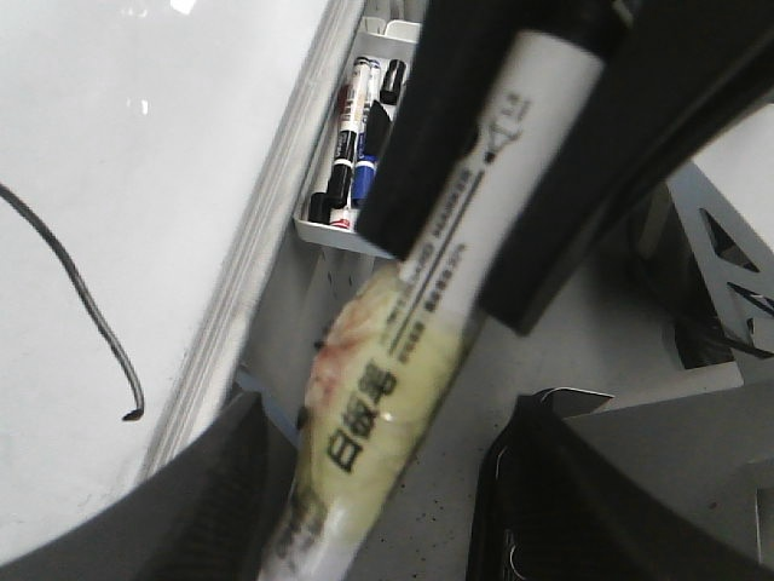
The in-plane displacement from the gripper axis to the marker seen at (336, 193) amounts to 0.032 m left and 0.031 m down.
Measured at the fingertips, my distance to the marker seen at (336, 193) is 0.335 m.
